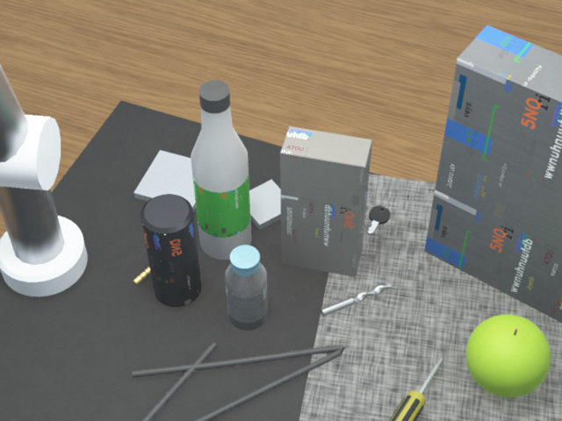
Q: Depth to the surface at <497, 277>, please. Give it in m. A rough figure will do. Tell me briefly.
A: 1.06m.
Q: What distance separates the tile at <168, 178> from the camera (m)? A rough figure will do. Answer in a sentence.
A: The camera is 1.17m from the tile at <168, 178>.
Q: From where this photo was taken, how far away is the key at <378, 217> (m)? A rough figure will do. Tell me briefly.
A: Looks like 1.14m.
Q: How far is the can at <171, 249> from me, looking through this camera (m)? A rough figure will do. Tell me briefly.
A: 0.98m or so.
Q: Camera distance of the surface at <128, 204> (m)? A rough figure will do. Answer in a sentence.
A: It's about 1.16m away.
